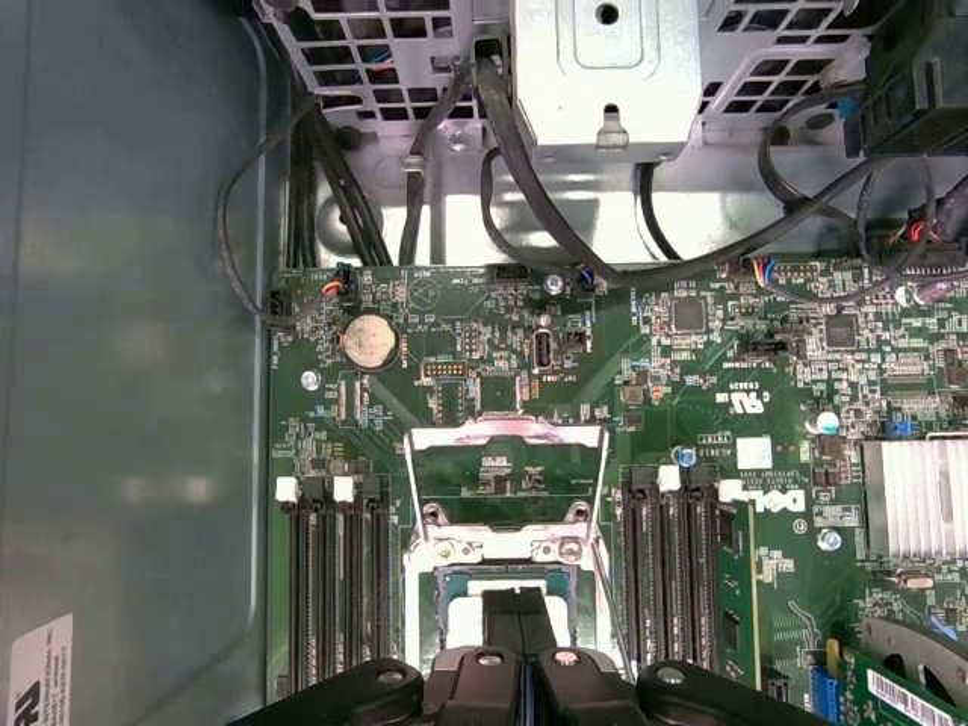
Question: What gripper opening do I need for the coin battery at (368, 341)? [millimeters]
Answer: The coin battery at (368, 341): about 22 mm.

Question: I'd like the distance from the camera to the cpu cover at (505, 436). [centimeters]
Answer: I'd estimate 22.6 cm.

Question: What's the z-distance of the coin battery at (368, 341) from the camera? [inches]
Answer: Maybe 8.9 in.

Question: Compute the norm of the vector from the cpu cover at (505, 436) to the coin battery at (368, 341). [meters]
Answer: Close to 0.063 m.

